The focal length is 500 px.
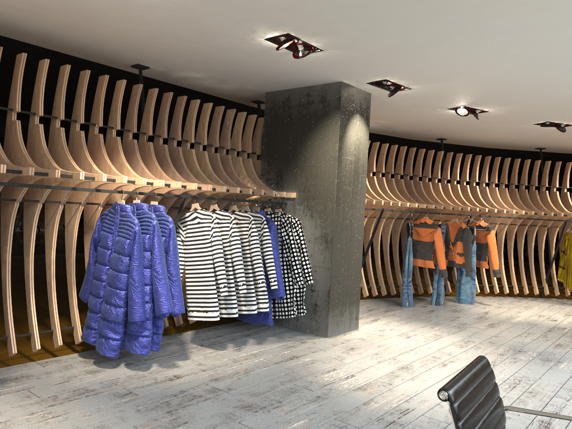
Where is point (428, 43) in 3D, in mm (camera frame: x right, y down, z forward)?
(1159, -1327, 4038)

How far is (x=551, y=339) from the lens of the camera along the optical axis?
585 cm

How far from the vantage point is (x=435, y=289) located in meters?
7.66

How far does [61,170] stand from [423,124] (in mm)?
5434

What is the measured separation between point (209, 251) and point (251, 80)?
2.10m

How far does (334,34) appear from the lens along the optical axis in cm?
395

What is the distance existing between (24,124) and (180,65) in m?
6.73

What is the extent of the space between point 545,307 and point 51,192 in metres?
7.49

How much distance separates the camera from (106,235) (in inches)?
162

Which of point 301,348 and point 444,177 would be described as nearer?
point 301,348

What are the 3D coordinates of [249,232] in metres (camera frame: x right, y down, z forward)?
(-0.36, 0.26, 4.90)

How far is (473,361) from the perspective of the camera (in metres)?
1.76

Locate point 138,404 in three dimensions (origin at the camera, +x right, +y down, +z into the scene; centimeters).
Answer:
(-99, 133, 332)

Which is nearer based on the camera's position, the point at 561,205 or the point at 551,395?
the point at 551,395

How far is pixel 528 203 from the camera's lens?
8.93 metres

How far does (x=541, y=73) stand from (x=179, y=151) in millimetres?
3664

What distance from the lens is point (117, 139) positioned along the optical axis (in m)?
4.73

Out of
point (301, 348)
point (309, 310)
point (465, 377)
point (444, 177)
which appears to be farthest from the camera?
point (444, 177)

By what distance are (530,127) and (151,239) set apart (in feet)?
19.7

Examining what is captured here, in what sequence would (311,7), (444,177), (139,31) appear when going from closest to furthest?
(311,7)
(139,31)
(444,177)

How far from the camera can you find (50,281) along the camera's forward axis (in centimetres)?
432

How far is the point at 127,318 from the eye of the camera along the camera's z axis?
4.10 meters
